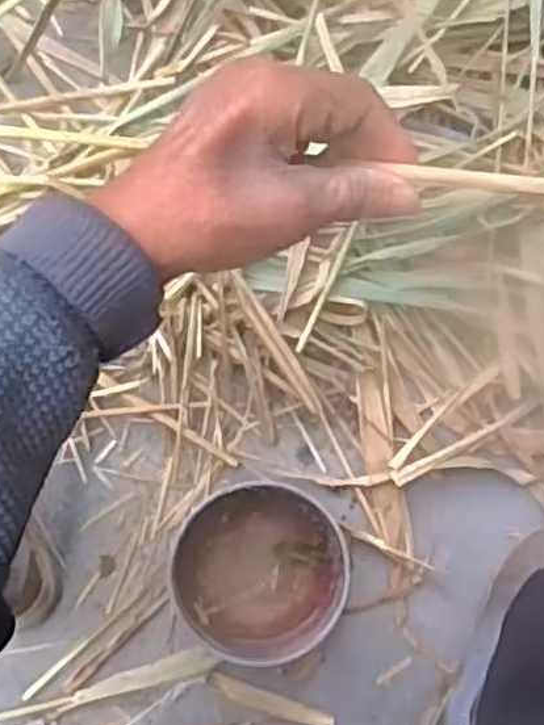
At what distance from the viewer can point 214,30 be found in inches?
31.68

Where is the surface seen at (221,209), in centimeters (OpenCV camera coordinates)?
(-1.9, -5.8, 32.5)

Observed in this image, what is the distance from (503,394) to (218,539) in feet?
1.037

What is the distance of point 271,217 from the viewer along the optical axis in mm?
334

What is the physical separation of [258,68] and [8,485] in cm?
18.1

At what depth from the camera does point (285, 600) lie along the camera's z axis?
796mm

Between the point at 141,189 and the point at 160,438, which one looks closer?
the point at 141,189

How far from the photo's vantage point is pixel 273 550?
802mm

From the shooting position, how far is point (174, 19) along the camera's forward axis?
2.664 feet

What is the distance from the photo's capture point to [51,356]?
31.1 cm

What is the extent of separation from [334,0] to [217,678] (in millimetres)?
641

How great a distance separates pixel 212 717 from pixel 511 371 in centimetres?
44.8

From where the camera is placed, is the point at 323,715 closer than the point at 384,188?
No

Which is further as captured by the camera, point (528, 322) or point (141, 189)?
point (528, 322)

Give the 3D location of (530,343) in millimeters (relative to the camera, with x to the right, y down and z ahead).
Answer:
(254, -18, 822)

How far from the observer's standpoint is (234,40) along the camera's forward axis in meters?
0.806

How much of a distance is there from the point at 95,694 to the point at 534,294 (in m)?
0.572

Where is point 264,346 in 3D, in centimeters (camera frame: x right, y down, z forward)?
(-0.7, -1.5, 81.8)

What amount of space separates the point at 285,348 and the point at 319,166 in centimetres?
45.2

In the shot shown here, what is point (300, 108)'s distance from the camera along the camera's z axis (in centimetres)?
32.2

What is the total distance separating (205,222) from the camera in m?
0.325
